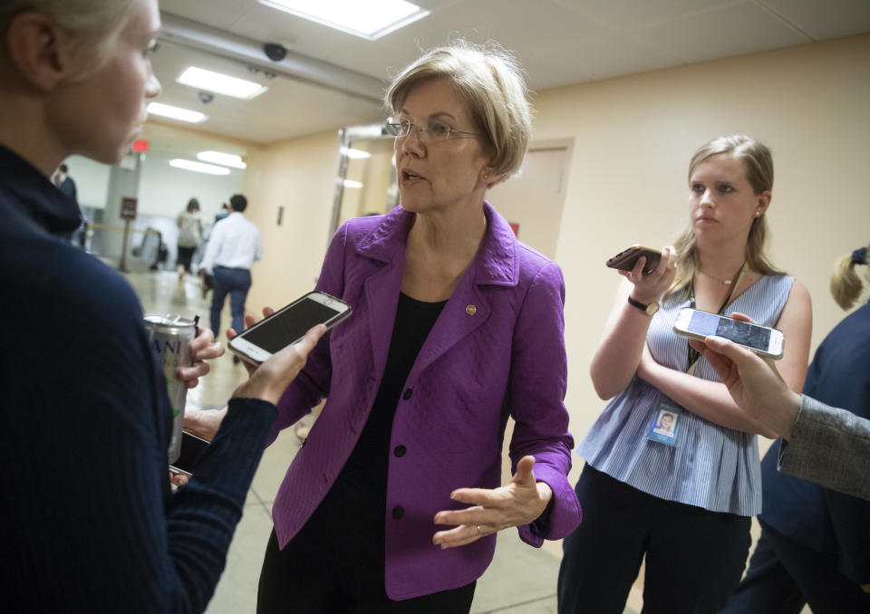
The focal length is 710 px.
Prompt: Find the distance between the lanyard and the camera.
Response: Approximately 1.314 m

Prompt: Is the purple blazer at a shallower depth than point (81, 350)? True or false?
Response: False

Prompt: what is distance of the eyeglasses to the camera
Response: Approximately 1.032 m

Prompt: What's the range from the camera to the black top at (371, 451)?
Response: Approximately 0.984 m

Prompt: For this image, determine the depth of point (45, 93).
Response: Approximately 0.580 m

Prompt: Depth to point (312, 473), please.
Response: Approximately 0.991 m

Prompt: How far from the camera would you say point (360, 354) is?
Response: Approximately 0.996 m

